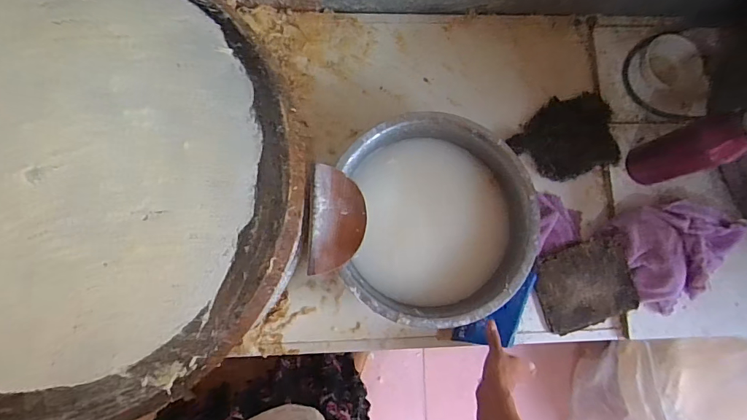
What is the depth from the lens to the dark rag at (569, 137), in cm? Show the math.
Opposite edges: (507, 145), (611, 110)
Actual size parallel to the image plane: about 20.6 cm
Size in the image = sqrt((611 - 507)^2 + (145 - 110)^2) = 110 px
Focal length: about 420 px
Depth = focal length * actual size / size in the image = 420 * 20.6 / 110 = 78.7 cm
